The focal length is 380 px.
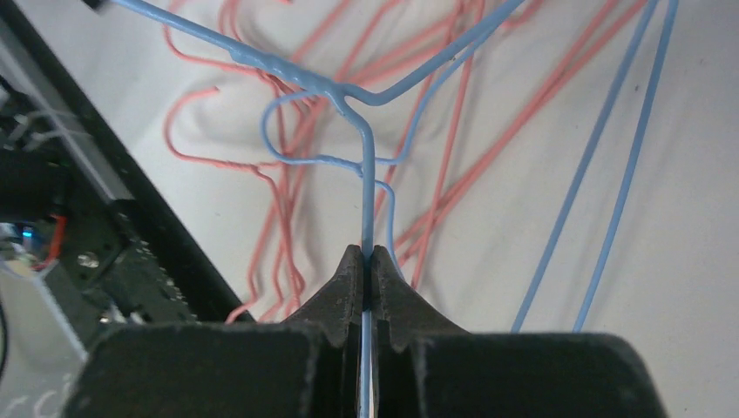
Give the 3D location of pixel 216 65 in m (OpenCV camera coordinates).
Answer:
(-0.125, -0.115, 0.300)

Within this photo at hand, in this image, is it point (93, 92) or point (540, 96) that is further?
point (93, 92)

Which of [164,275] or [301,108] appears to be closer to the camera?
[301,108]

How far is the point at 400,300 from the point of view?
0.293 ft

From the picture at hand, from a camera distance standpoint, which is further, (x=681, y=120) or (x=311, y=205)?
(x=311, y=205)

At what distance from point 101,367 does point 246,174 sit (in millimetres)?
277

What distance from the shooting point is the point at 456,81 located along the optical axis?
24.4 cm

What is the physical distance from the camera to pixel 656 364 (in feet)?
0.70

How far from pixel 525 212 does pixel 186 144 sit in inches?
10.53

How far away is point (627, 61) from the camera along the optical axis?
0.21 meters

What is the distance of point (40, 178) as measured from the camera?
0.32 metres

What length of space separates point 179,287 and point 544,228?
286 millimetres

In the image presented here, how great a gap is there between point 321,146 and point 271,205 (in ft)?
0.20

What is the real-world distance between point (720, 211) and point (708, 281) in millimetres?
39

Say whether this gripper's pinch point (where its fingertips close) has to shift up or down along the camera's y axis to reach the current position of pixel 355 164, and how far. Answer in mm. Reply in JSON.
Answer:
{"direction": "up", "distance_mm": 48}

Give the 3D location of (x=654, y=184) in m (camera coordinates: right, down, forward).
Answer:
(0.161, -0.014, 0.213)

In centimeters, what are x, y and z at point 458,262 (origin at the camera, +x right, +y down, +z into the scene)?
(5.6, 3.5, 24.6)

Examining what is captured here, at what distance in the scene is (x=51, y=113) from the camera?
1.166 feet

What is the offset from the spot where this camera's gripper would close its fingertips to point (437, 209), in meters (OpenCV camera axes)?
(0.045, -0.017, 0.100)

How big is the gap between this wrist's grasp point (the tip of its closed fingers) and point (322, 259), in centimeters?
13.2

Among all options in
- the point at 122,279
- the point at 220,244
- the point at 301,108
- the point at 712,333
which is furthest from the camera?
the point at 122,279

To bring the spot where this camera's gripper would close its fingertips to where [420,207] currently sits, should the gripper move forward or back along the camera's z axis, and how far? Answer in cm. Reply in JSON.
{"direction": "forward", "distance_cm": 10.4}

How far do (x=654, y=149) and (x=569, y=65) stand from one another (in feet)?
0.23

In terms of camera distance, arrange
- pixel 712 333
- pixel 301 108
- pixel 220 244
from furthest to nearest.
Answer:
pixel 220 244 → pixel 301 108 → pixel 712 333

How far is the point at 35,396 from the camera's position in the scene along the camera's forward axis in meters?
0.36

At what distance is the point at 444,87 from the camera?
0.25 metres

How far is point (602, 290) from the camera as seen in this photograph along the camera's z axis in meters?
0.22
